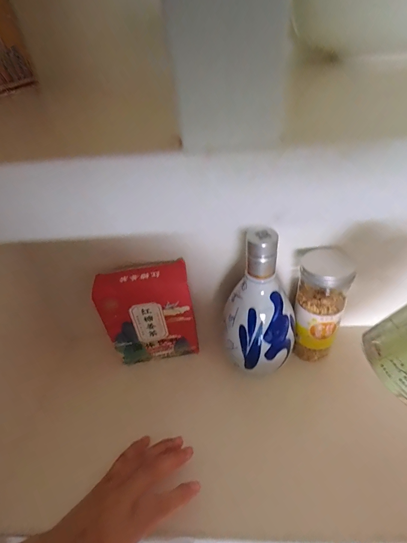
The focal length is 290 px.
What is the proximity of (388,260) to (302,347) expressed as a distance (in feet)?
0.498

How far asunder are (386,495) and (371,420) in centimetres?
9.5

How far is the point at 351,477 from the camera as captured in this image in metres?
0.436

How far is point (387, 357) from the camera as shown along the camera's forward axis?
22.8 centimetres

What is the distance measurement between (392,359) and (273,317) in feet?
0.374

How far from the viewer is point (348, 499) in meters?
0.425

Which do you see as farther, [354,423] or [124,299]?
[354,423]

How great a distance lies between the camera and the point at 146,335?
1.245 ft

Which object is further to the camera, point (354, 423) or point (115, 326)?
point (354, 423)

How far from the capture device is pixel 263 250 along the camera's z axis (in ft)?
0.912

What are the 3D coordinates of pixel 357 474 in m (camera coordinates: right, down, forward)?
(0.232, 0.306, 0.435)

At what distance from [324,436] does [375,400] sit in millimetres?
99

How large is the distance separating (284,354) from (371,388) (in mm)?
231

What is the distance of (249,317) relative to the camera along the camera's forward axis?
315 millimetres

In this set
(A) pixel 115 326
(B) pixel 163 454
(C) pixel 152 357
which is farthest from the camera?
(C) pixel 152 357

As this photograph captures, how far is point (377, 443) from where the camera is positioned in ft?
1.440

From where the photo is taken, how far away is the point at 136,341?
384 millimetres

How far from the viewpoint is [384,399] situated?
0.452 meters

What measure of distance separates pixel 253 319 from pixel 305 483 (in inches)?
12.91

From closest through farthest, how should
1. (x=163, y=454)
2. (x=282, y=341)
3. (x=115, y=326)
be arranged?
(x=163, y=454) < (x=282, y=341) < (x=115, y=326)

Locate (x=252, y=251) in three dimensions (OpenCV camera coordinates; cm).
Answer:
(4.8, -2.0, 28.2)

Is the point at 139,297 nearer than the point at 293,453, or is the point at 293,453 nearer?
the point at 139,297

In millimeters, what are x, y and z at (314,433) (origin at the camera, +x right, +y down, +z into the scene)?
(181, 264, 471)
